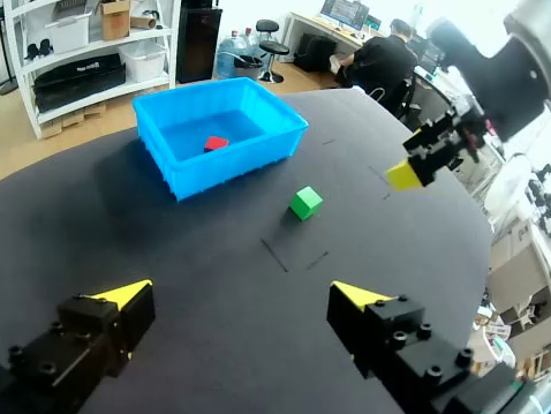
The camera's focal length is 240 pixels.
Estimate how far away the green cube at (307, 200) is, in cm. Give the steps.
Physical size ≈ 4.0 cm
Edges: (295, 213), (315, 192)
Size in pixels = √((315 − 295)² + (213 − 192)²) = 29 px
Distance = focal length × physical size / size in pixels = 240 × 4.0 / 29 = 33.1 cm
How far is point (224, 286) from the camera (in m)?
0.25
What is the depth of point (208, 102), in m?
0.41
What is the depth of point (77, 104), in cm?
131.3
